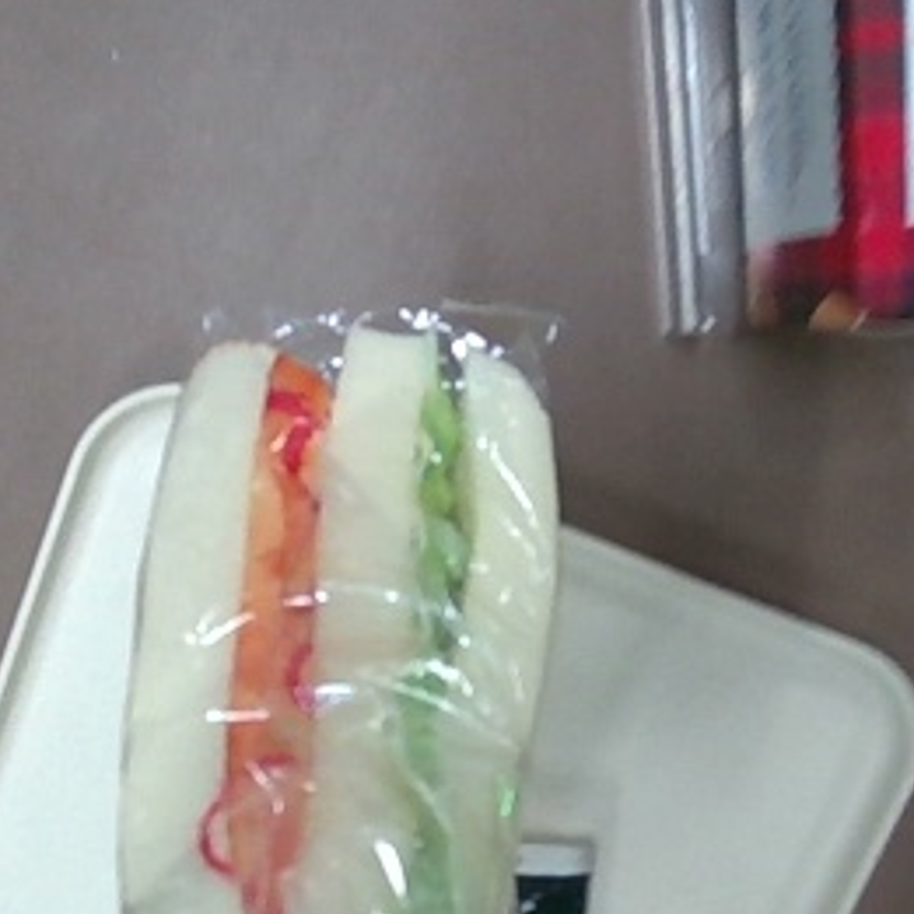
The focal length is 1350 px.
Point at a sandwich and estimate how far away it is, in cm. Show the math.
Pixel: (330, 835)
Endpoints: (117, 845), (514, 890)
Span in the image = √((514 − 117)² + (890 − 845)²) = 400 px
True span ≈ 4.3 cm
Distance = focal length × true span / span in the image = 1350 × 4.3 / 400 = 14.5 cm
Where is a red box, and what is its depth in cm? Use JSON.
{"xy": [891, 29], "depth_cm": 26.3}
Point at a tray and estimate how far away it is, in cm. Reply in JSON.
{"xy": [726, 800], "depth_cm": 41.1}
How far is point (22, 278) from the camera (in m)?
0.383
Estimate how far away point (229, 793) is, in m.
0.146
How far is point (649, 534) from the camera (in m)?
0.397
